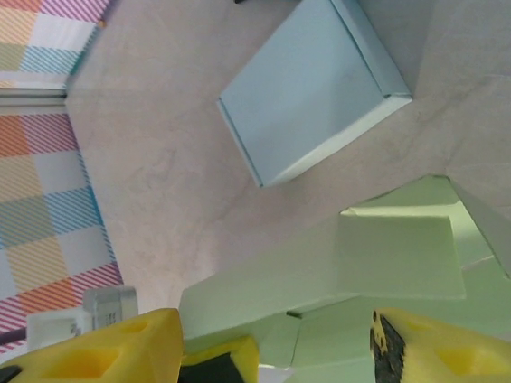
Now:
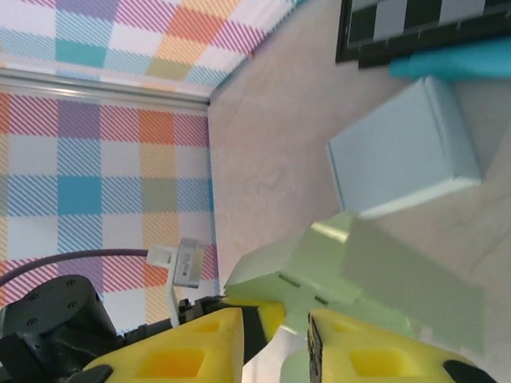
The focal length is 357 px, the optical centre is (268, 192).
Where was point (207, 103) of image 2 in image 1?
[63, 96]
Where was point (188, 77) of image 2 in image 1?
[25, 64]
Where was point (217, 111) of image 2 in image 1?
[77, 102]
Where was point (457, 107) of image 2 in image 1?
[365, 16]
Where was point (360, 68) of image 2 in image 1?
[237, 2]
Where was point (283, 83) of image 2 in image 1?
[148, 46]
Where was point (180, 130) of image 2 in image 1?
[35, 135]
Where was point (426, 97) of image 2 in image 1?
[329, 3]
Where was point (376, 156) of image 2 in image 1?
[282, 97]
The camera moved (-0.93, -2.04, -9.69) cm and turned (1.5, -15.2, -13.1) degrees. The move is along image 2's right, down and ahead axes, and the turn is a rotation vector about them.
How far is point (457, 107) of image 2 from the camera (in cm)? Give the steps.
Same point in image 1: (365, 16)
Lens distortion: small
Without the rotation = (365, 16) rotated by (-1.5, 15.2, 13.1) degrees = (518, 46)
Disparity in x = 518 − 457 = 61 px
Pixels from centre = 518 − 268 = 250 px
Depth = (focal length × move right − pixels from centre × move ahead) / disparity = (357 × (-0.93) − 250 × (-9.69)) / 61 = (-332.01 − (-2422.5)) / 61 = 2090.49 / 61 = 34.3 cm
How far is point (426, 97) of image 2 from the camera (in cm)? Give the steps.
Same point in image 1: (329, 3)
Lens distortion: small
Without the rotation = (329, 3) rotated by (-1.5, 15.2, 13.1) degrees = (477, 28)
Disparity in y = 28 − 97 = -69 px
Pixels from centre = 28 − 192 = -164 px
Depth = (focal length × move down − pixels from centre × move ahead) / disparity = (357 × (-2.04) − (-164) × (-9.69)) / (-69) = (-728.28 − 1589.16) / (-69) = -2317.44 / (-69) = 33.6 cm
